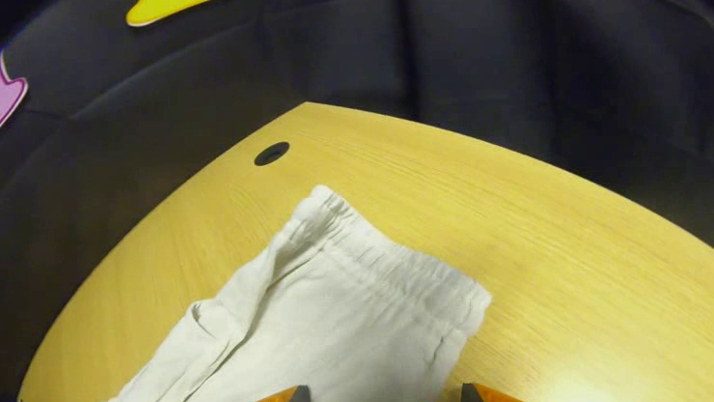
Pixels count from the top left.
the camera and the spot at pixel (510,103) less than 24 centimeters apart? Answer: No.
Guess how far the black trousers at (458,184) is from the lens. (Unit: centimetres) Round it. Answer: I'd need a view that shows the black trousers, and this one doesn't.
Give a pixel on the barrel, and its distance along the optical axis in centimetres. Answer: I can't tell, because I don't see any barrel.
